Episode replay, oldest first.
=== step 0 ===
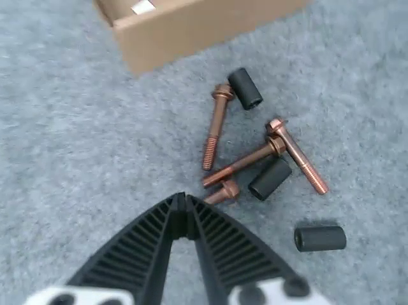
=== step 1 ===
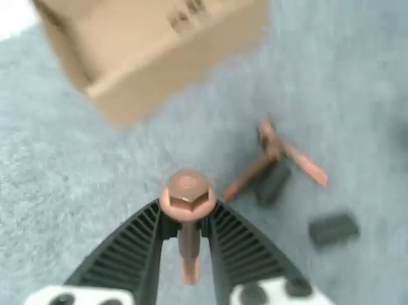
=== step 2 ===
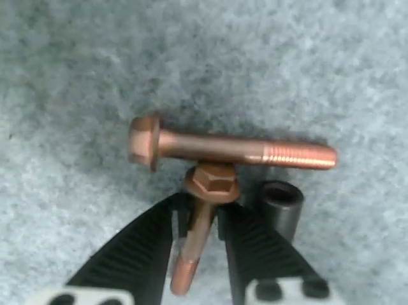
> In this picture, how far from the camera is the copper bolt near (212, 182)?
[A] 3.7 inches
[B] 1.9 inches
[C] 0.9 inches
[A] 3.7 inches
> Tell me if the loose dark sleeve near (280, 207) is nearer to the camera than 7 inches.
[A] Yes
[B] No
[A] Yes
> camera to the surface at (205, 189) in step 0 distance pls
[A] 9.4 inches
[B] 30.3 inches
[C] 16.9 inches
[A] 9.4 inches
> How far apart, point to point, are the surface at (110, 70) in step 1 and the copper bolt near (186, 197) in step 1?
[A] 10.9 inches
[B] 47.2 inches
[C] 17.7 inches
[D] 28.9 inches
[A] 10.9 inches
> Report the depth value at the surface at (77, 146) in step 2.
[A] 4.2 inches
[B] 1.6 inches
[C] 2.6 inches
[A] 4.2 inches
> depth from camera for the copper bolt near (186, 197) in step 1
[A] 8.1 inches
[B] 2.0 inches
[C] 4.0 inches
[C] 4.0 inches
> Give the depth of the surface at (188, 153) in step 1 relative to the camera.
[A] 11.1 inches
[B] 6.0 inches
[A] 11.1 inches
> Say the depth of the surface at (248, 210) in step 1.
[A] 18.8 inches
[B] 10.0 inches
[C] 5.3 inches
[B] 10.0 inches
